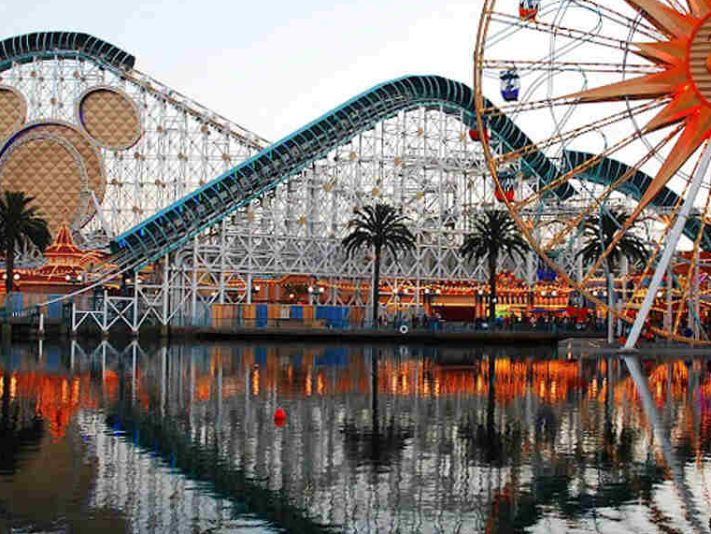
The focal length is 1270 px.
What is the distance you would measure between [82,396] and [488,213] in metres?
45.9

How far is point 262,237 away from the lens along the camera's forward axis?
251 feet

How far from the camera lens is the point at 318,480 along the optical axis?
19942mm

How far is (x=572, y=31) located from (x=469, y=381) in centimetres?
1224

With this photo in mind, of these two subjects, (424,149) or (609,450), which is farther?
(424,149)

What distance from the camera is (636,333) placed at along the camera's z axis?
48.3 m

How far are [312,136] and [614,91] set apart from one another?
1325 inches

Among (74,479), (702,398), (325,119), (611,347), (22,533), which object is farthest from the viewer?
(325,119)

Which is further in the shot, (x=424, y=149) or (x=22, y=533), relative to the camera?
(x=424, y=149)

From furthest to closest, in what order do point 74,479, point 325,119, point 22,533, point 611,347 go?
point 325,119
point 611,347
point 74,479
point 22,533

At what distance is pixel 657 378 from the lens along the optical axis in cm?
4120

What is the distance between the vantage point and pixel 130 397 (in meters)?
33.4

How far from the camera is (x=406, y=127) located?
258 feet

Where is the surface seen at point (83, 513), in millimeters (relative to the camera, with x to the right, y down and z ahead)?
(-3588, 3259, 17107)

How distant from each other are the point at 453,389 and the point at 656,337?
2671cm

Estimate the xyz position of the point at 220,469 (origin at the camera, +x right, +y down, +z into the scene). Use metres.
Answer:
(-2.20, 3.30, 20.94)

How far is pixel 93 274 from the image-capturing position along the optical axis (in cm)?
8018

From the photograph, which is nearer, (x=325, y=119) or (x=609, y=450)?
(x=609, y=450)

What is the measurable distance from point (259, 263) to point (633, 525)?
63458 mm

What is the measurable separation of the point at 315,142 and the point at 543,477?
5486 centimetres

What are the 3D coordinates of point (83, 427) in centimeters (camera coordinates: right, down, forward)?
(-553, 327, 2628)

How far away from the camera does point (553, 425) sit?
2728 cm

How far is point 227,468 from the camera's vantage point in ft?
69.4
